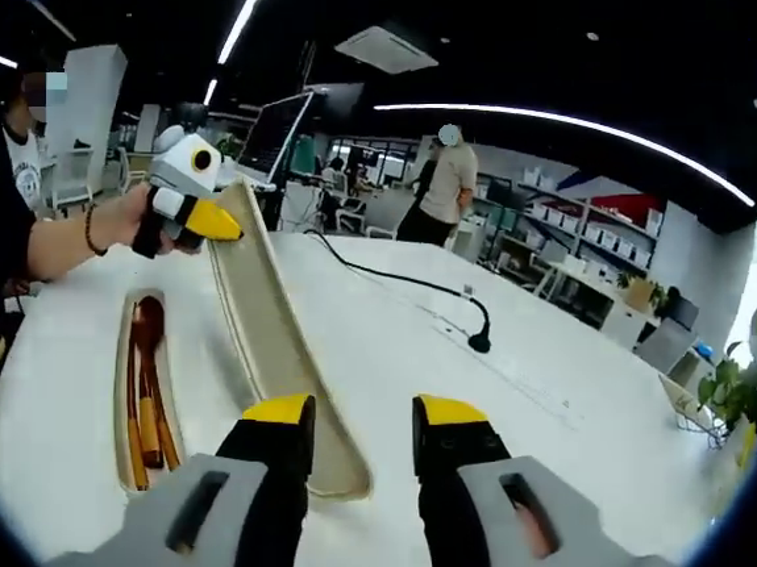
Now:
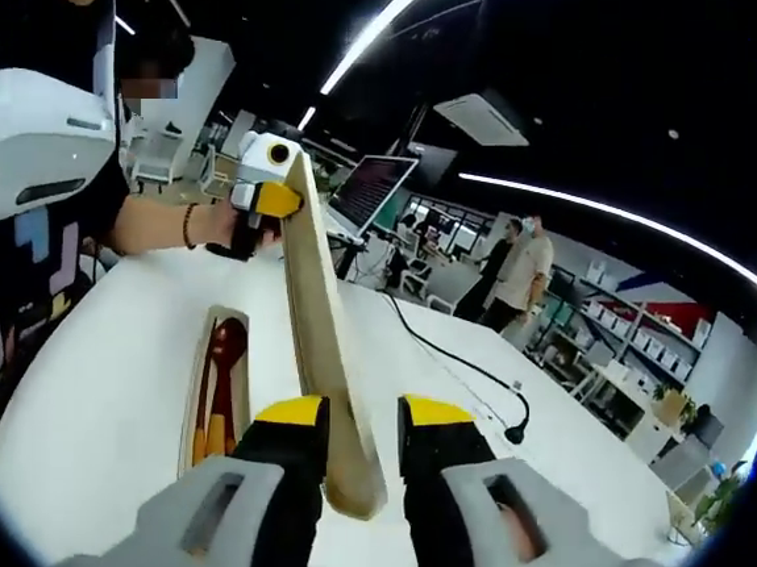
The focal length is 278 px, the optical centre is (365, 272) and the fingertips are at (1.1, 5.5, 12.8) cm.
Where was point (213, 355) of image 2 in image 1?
[136, 341]
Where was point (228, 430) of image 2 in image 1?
[158, 414]
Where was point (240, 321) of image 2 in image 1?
[156, 299]
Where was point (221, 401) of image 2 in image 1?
[148, 386]
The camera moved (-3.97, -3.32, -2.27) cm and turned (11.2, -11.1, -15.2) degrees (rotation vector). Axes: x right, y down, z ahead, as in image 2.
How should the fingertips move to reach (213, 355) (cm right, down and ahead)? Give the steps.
In image 1: (136, 341)
Lens distortion: too large to triangulate
Depth by eye: about 24.2 cm
Right of the camera: about -15.3 cm
Down from the camera: about 8.5 cm
From the fingertips = (right, down, depth) - fingertips = (-15.3, 8.5, 24.2) - (1.1, 5.5, 12.8) = (-16.4, 3.0, 11.4) cm
Is that point where the fingertips would close? no
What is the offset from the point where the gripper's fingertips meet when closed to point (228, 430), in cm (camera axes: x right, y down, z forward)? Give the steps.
In image 1: (158, 414)
Lens distortion: too large to triangulate
Depth by eye: about 17.2 cm
Right of the camera: about -10.7 cm
Down from the camera: about 12.4 cm
From the fingertips = (right, down, depth) - fingertips = (-10.7, 12.4, 17.2) - (1.1, 5.5, 12.8) = (-11.8, 6.9, 4.4) cm
Is that point where the fingertips would close? no
